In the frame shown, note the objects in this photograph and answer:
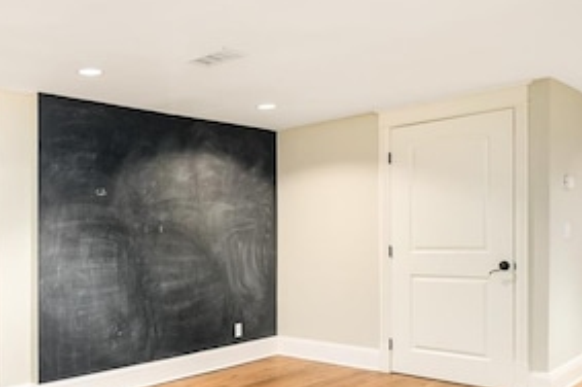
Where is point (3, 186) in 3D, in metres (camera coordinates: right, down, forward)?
(-2.02, -0.06, 3.77)

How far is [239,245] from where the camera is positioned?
5.58 meters

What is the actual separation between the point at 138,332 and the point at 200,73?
6.98 ft

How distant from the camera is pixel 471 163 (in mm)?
4993

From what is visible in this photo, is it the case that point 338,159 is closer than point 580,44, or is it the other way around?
point 580,44

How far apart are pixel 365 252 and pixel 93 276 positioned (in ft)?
8.14

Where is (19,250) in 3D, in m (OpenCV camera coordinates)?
(-1.94, 0.39, 3.82)

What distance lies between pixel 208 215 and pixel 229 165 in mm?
558

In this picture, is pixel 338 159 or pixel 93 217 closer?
pixel 93 217

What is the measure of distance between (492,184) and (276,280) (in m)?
2.19

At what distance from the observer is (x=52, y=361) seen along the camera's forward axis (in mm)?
3849

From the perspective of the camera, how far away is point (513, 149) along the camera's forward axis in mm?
4795

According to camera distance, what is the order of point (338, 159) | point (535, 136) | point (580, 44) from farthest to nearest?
point (338, 159)
point (535, 136)
point (580, 44)

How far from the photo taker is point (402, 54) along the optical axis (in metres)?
3.76

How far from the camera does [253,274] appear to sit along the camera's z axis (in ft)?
18.7

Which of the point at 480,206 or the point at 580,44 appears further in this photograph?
the point at 480,206

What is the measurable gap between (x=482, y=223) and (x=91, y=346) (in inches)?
126

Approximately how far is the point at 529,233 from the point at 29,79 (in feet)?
12.2

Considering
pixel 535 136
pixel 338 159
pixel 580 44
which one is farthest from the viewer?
pixel 338 159

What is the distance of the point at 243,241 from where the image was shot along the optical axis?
18.5ft

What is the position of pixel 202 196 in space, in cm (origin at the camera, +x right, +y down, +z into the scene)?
(-83, 3, 525)

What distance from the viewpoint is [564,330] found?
4.86 metres

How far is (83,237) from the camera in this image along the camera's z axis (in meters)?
4.21
